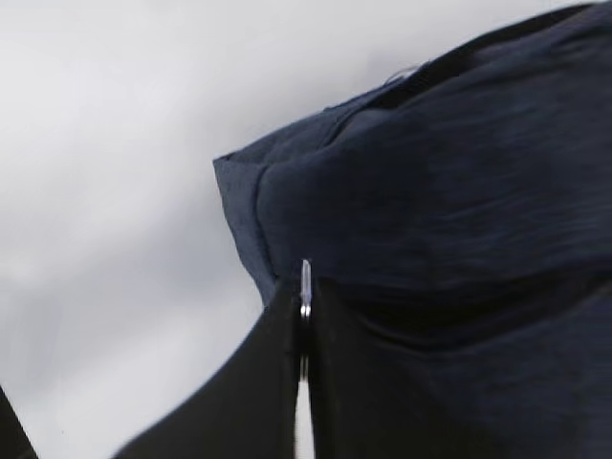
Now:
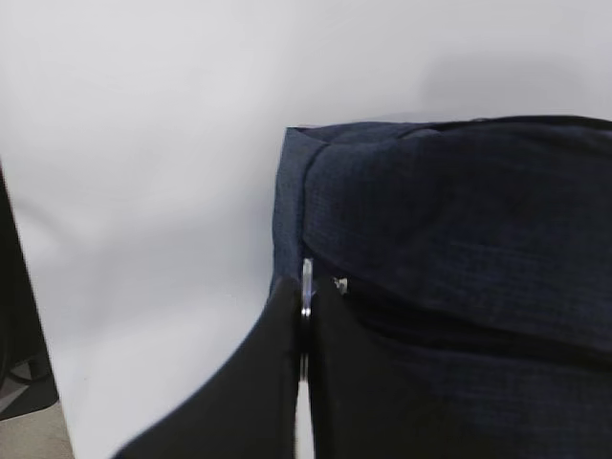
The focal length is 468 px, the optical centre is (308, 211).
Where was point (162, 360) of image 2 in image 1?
[149, 390]
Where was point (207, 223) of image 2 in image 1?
[160, 233]
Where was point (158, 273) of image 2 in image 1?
[120, 298]
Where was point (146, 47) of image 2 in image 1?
[48, 68]
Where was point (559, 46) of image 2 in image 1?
out of view
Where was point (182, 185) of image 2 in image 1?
[122, 201]
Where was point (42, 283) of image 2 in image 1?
out of view
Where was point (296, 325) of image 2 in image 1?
on the gripper
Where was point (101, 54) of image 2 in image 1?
[2, 86]
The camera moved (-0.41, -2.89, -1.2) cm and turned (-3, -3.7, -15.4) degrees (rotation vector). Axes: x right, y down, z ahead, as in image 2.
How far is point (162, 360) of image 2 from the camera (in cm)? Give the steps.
Match in image 1: (149, 390)
Lens distortion: small
Without the rotation = (149, 390) rotated by (3, 3.7, 15.4) degrees = (147, 317)
Disparity in y = 317 − 360 = -43 px
Pixels from centre = 317 − 211 = 106 px
Depth = (focal length × move down − pixels from centre × move ahead) / disparity = (468 × (-2.89) − 106 × (-1.2)) / (-43) = (-1352.52 − (-127.2)) / (-43) = -1225.32 / (-43) = 28.5 cm
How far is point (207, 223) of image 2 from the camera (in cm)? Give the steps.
Match in image 1: (160, 233)
Lens distortion: small
Without the rotation = (160, 233) rotated by (3, 3.7, 15.4) degrees = (195, 173)
Disparity in y = 173 − 223 = -50 px
Pixels from centre = 173 − 211 = -38 px
Depth = (focal length × move down − pixels from centre × move ahead) / disparity = (468 × (-2.89) − (-38) × (-1.2)) / (-50) = (-1352.52 − 45.6) / (-50) = -1398.12 / (-50) = 28.0 cm
